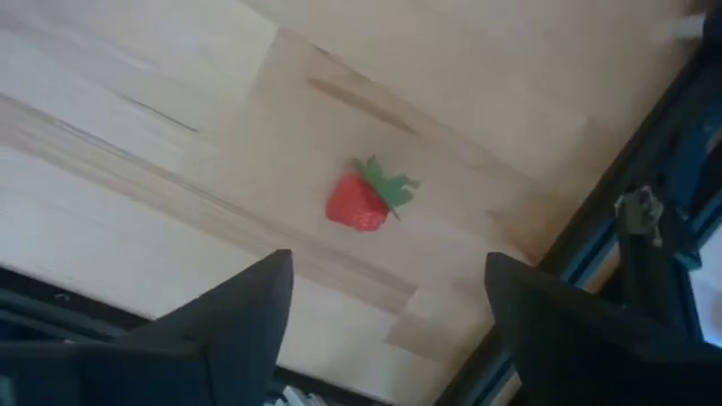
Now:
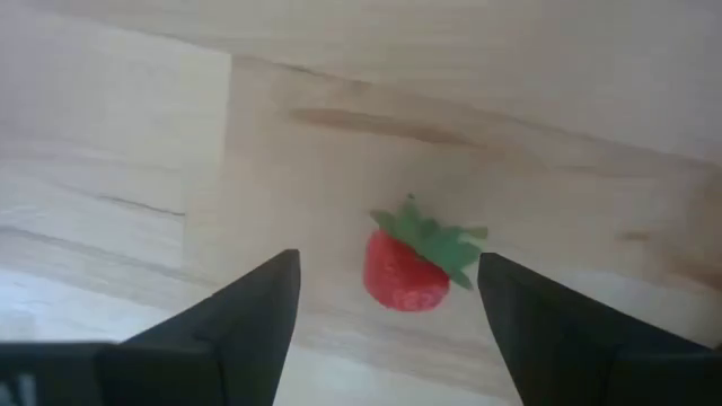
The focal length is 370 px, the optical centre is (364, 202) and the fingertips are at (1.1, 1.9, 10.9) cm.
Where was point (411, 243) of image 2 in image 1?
[373, 183]
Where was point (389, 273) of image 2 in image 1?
[354, 200]
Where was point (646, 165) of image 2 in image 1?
[504, 172]
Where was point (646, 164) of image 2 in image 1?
[504, 171]
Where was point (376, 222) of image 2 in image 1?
[350, 167]
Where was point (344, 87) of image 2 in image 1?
[349, 74]
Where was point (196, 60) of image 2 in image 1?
[250, 21]
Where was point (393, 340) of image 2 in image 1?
[330, 257]
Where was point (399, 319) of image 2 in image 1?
[340, 241]
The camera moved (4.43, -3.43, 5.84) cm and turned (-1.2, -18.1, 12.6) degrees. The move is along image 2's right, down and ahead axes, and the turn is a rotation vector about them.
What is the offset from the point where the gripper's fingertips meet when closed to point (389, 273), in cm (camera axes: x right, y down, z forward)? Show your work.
Match in image 1: (354, 200)
Lens distortion: small
Without the rotation = (354, 200) rotated by (1.2, 18.1, -12.6) degrees = (472, 181)
Disparity in y = 181 - 273 = -92 px
Pixels from centre = 181 - 202 = -21 px
Depth = (focal length * move down - pixels from centre * move ahead) / disparity = (370 * (-3.43) - (-21) * 5.84) / (-92) = (-1269.1 - (-122.64)) / (-92) = -1146.46 / (-92) = 12.5 cm
Right of the camera = (x - centre x) * depth / focal length = (389 - 364) * 12.5 / 370 = 0.8 cm
Down from the camera = (y - centre y) * depth / focal length = (273 - 202) * 12.5 / 370 = 2.4 cm
Offset = (right, down, depth) - fingertips = (0.8, 2.4, 12.5) - (1.1, 1.9, 10.9) = (-0.3, 0.5, 1.6) cm
Would the fingertips close on that exact spot? maybe
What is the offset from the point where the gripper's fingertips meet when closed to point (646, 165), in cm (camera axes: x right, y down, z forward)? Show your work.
Match in image 1: (504, 172)
Lens distortion: small
Without the rotation = (504, 172) rotated by (1.2, 18.1, -12.6) degrees = (647, 107)
Disparity in y = 107 - 165 = -58 px
Pixels from centre = 107 - 202 = -95 px
Depth = (focal length * move down - pixels from centre * move ahead) / disparity = (370 * (-3.43) - (-95) * 5.84) / (-58) = (-1269.1 - (-554.8)) / (-58) = -714.3 / (-58) = 12.3 cm
Right of the camera = (x - centre x) * depth / focal length = (646 - 364) * 12.3 / 370 = 9.4 cm
Down from the camera = (y - centre y) * depth / focal length = (165 - 202) * 12.3 / 370 = -1.2 cm
Offset = (right, down, depth) - fingertips = (9.4, -1.2, 12.3) - (1.1, 1.9, 10.9) = (8.3, -3.1, 1.4) cm
Would the fingertips close on that exact spot? no
